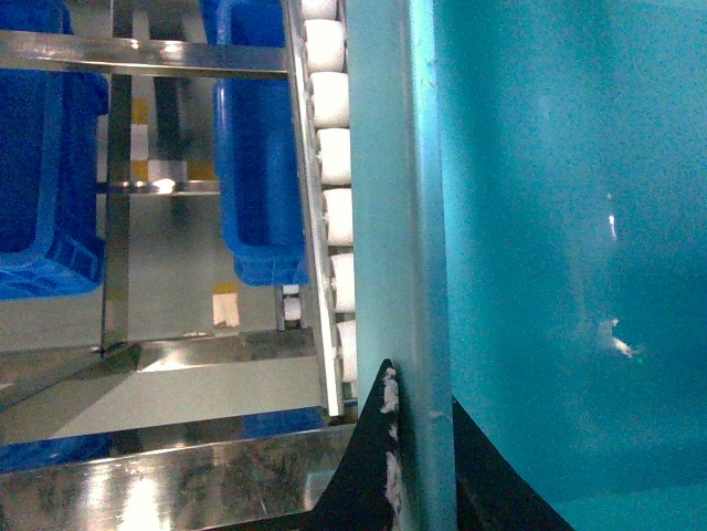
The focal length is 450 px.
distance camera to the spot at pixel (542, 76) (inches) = 7.2
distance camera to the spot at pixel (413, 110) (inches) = 2.5
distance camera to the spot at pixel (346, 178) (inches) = 9.6
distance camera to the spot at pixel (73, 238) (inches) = 17.9
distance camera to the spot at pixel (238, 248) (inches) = 17.3
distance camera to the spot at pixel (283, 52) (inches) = 11.4
